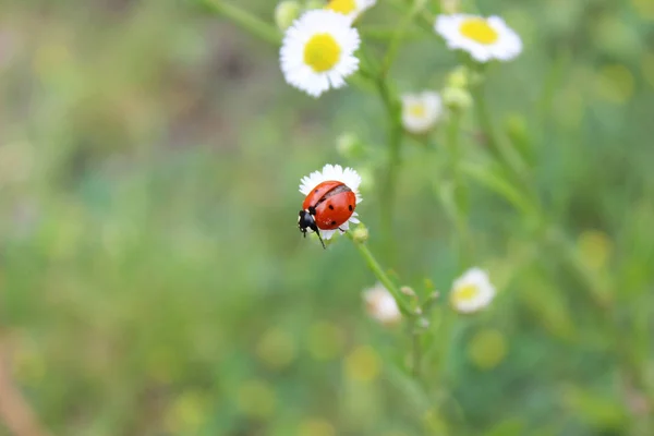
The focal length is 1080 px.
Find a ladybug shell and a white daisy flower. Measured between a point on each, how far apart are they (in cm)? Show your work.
Ladybug shell: at (330, 204), depth ≈ 12.5 cm
White daisy flower: at (319, 51), depth ≈ 13.8 cm
Offset across the image ≈ 2.0 cm
Depth offset = 13.8 − 12.5 = 1.3 cm
Distance = √(offset across the image² + depth offset²) = √(2.0² + 1.3²) = 2.4 cm
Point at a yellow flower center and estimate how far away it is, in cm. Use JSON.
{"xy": [479, 31], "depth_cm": 14.9}
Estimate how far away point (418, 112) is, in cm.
15.7
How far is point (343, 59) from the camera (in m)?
0.136
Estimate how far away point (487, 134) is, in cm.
16.2
